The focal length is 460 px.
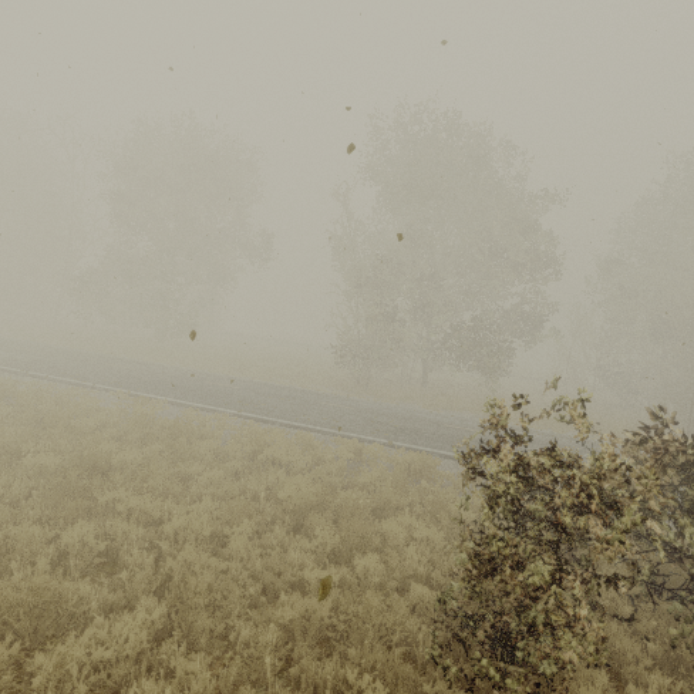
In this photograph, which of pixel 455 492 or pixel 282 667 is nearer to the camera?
pixel 282 667

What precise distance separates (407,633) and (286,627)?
51.8 inches

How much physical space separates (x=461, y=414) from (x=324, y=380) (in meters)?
8.30

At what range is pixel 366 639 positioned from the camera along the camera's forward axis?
538 centimetres

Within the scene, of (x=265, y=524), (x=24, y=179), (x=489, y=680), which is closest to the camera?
(x=489, y=680)

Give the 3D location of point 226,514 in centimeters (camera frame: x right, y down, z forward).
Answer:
(-200, 277, 799)

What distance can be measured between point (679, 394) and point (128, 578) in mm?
26764

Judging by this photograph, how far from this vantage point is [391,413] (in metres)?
18.3

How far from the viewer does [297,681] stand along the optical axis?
16.2ft

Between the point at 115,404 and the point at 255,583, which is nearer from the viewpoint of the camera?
the point at 255,583

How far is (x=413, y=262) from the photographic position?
25397mm

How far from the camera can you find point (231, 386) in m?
19.4

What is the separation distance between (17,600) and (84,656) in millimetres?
1061

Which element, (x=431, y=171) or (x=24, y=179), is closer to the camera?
(x=431, y=171)

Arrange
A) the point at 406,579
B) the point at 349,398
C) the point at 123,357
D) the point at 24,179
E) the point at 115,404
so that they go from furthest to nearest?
1. the point at 24,179
2. the point at 123,357
3. the point at 349,398
4. the point at 115,404
5. the point at 406,579

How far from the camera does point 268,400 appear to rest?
1746 centimetres

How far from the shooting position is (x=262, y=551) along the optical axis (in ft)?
23.6

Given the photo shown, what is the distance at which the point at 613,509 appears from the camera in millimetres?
3930

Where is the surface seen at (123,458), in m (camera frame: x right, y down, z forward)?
(-4.31, 2.12, 9.18)

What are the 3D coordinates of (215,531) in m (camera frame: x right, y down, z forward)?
(-1.95, 2.71, 7.14)

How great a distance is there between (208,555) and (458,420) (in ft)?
45.5

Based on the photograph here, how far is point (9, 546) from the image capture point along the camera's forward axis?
6.13m
